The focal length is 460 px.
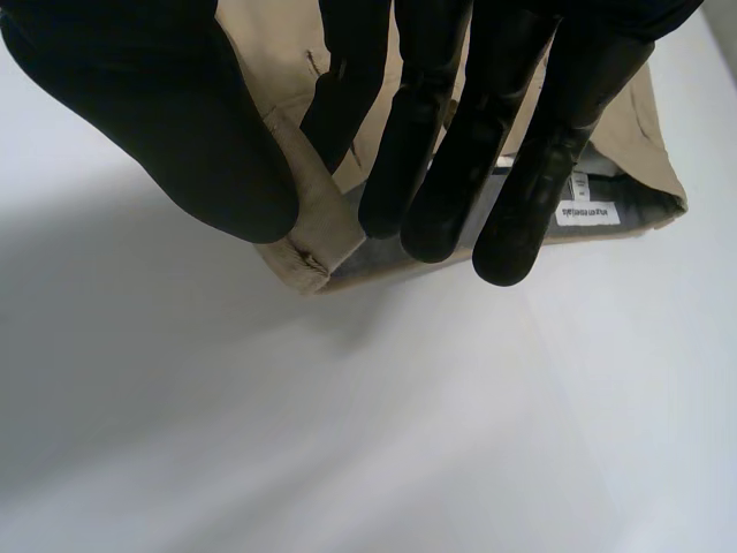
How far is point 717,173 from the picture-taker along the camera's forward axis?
50.6cm

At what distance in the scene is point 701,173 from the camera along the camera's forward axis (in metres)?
0.492

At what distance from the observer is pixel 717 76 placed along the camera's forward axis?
0.552 meters

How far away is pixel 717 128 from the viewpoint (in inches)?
20.79

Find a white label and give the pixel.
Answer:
[586, 216]

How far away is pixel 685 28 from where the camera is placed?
540 mm

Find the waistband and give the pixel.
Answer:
(318, 235)
